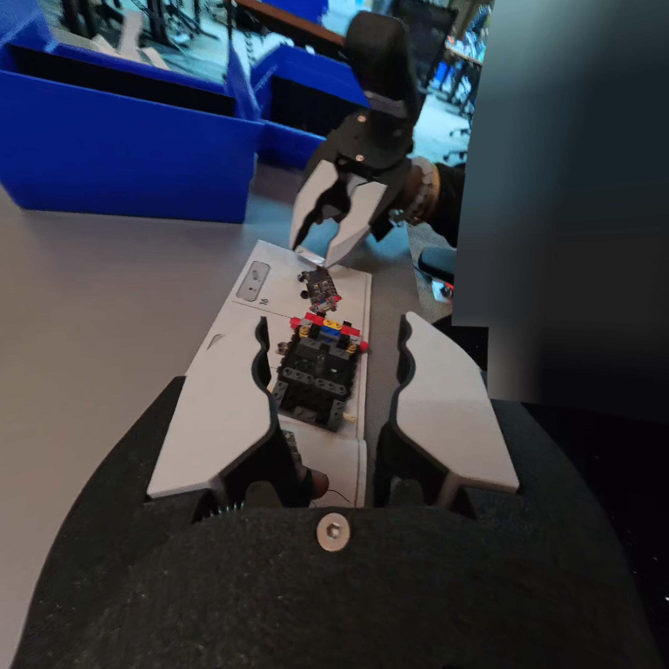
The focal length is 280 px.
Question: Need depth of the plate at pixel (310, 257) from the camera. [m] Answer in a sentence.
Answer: The camera sees the plate at pixel (310, 257) at a depth of 0.295 m.

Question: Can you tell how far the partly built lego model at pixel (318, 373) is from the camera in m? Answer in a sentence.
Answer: Measured from the camera, the partly built lego model at pixel (318, 373) is 0.209 m away.

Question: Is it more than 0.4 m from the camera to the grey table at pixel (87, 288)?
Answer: No

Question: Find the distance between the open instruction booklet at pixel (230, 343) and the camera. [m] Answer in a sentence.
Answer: The picture puts the open instruction booklet at pixel (230, 343) at a depth of 0.105 m.

